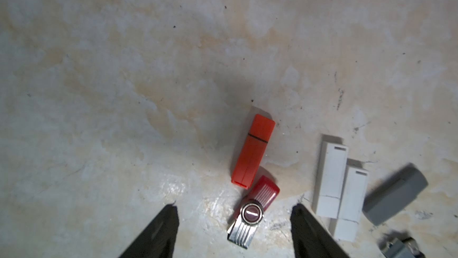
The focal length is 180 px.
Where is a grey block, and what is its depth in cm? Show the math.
Pixel: (395, 194)
Endpoints: (366, 217), (422, 173)
Size in the image = √((422 - 366)² + (217 - 173)²) = 71 px
Physical size ≈ 5.5 cm
Depth = focal length · physical size / size in the image = 180 · 5.5 / 71 = 13.9 cm
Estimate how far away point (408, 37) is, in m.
0.149
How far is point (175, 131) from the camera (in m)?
0.146
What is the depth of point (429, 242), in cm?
15.2
